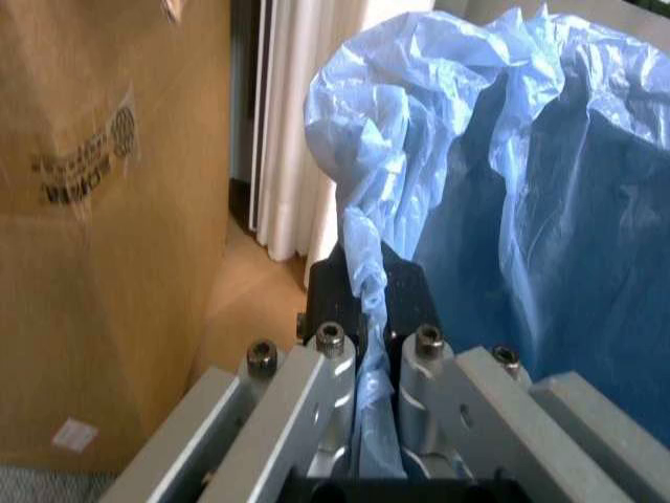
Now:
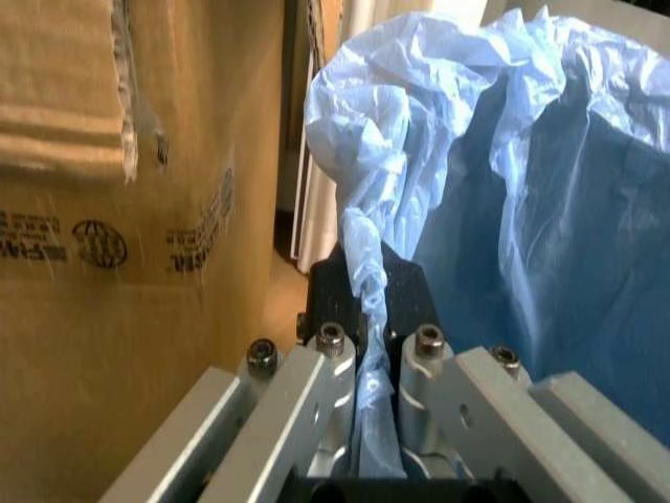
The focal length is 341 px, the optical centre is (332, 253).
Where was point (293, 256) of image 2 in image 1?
[252, 227]
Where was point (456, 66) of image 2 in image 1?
moved
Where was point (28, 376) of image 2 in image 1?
out of view
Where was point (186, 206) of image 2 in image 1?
[48, 130]
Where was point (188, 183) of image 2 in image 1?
[46, 105]
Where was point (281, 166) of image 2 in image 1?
[242, 135]
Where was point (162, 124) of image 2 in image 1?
out of view
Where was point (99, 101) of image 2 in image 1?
out of view
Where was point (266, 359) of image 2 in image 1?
on the gripper
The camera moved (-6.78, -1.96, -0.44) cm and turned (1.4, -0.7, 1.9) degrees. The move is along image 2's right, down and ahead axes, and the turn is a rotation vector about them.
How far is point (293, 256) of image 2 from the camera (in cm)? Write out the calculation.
Same point in image 1: (252, 227)
Lens distortion: small
Corrected for the turn = (252, 227) rotated by (-1.4, 0.7, -1.9) degrees = (256, 238)
Shift in x = 256 - 293 = -37 px
Pixels from centre = 256 - 332 = -76 px
Depth = (focal length · move right - pixels from centre · move ahead) / shift = (341 · (-6.78) - (-76) · (-0.44)) / (-37) = (-2311.98 - 33.44) / (-37) = -2345.42 / (-37) = 63.4 cm
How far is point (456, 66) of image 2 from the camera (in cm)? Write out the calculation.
Same point in image 1: it moved, so can't triangulate
Depth ≈ 12.1 cm
